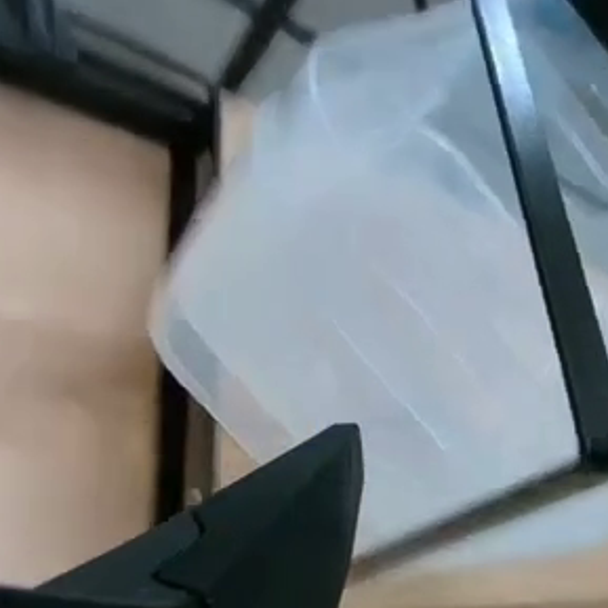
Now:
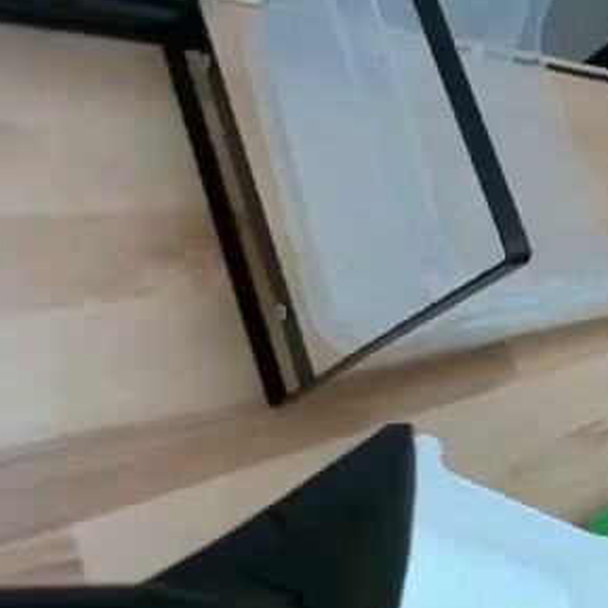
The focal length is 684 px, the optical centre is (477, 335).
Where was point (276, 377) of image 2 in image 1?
hidden
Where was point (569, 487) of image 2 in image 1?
out of view
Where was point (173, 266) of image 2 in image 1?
[75, 406]
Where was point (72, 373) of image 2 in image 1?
out of view
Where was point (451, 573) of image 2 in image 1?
out of view
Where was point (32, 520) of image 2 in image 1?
out of view
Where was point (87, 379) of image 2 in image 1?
out of view
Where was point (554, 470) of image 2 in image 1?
out of view
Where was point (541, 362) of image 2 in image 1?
out of view
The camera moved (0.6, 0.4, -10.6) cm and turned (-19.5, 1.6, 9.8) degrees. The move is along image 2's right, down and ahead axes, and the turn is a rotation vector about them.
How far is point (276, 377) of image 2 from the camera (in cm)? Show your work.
Same point in image 1: hidden, so can't triangulate
Depth by eye ≈ 33.3 cm
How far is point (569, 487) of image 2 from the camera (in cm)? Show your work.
Same point in image 1: out of view, so can't triangulate
Depth by eye ≈ 44.6 cm
